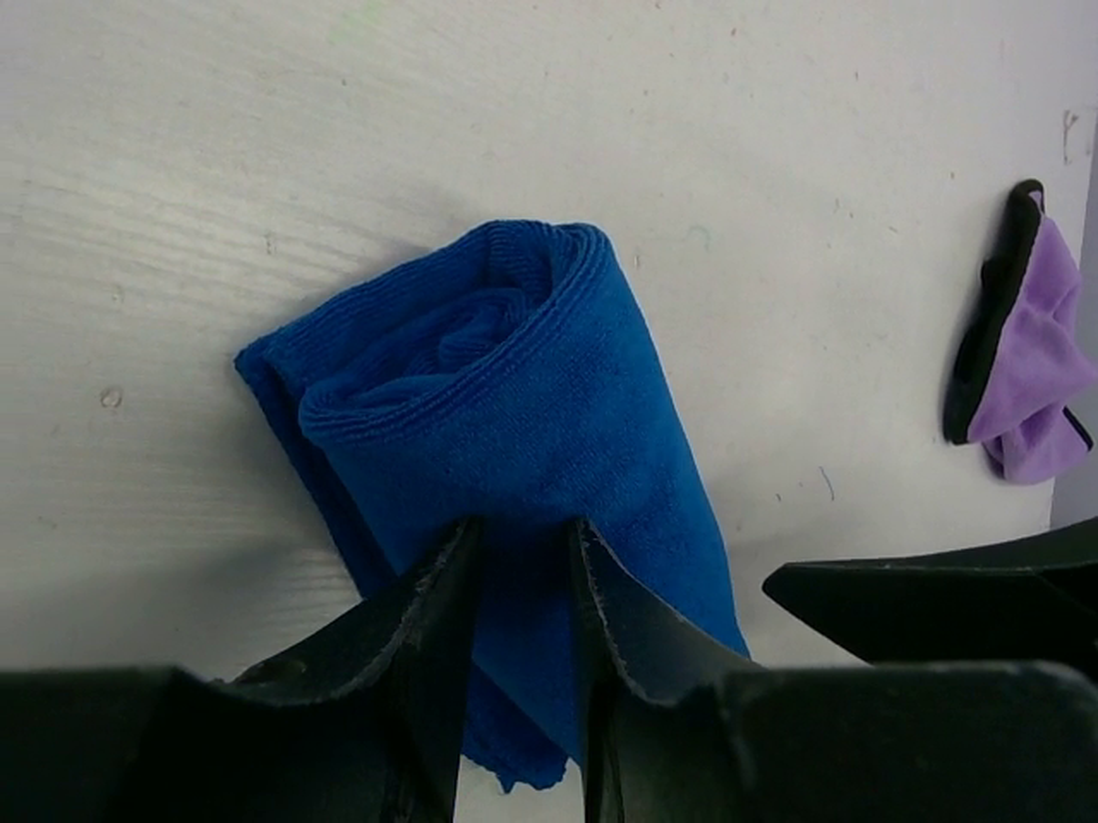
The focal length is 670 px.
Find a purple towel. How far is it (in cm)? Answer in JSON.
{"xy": [1019, 367], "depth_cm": 41.0}
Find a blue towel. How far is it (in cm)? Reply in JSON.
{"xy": [486, 378], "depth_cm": 12.7}
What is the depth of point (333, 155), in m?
0.159
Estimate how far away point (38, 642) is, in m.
0.129
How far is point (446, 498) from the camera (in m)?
0.135
